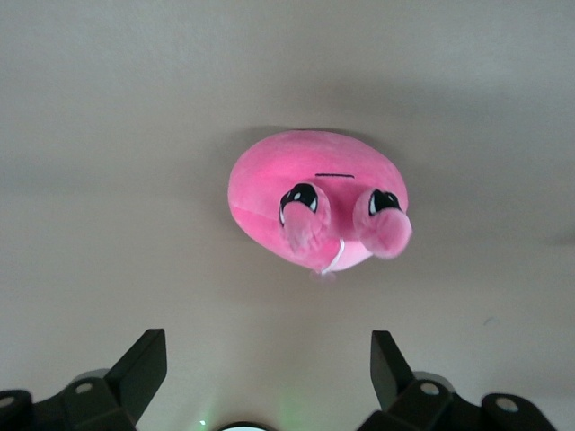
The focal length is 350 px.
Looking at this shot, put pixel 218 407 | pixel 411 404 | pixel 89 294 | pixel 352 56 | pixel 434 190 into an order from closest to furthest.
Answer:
pixel 411 404 < pixel 352 56 < pixel 434 190 < pixel 89 294 < pixel 218 407

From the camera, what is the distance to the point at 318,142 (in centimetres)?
33.7

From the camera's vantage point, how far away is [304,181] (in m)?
0.305

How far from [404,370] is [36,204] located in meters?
0.498

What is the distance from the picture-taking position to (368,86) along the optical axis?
40.6 centimetres

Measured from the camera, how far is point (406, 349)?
1.912 ft

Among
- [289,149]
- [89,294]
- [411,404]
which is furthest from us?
[89,294]

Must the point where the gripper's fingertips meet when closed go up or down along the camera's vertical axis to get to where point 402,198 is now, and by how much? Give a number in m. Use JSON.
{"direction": "up", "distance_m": 0.083}

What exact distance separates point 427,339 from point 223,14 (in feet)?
1.820

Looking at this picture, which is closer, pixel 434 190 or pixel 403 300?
pixel 434 190

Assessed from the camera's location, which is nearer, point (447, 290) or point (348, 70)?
point (348, 70)

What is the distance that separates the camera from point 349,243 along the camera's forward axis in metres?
0.314

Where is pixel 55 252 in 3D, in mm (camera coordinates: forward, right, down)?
(477, -325, 46)

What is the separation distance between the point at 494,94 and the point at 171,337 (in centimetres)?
56.6

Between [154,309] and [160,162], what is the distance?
232 millimetres

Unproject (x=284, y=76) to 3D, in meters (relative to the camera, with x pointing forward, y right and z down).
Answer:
(0.397, -0.007, -0.163)

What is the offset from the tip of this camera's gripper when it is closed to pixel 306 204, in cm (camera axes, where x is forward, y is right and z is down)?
(11.4, 2.3, -7.4)

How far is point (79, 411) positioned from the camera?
9.7 centimetres

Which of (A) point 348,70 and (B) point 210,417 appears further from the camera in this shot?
(B) point 210,417

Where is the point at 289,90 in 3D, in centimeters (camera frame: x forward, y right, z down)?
(40.4, -0.1, -15.0)

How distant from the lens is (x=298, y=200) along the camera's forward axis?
28.0cm

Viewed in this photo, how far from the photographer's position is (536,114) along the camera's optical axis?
428 mm

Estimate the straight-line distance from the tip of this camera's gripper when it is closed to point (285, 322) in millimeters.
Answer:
396

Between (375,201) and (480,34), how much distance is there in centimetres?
26.4

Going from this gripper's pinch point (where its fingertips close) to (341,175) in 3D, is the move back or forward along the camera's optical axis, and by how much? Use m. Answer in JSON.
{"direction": "forward", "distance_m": 0.150}

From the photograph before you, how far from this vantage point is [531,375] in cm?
62.3

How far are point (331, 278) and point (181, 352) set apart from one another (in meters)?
0.275
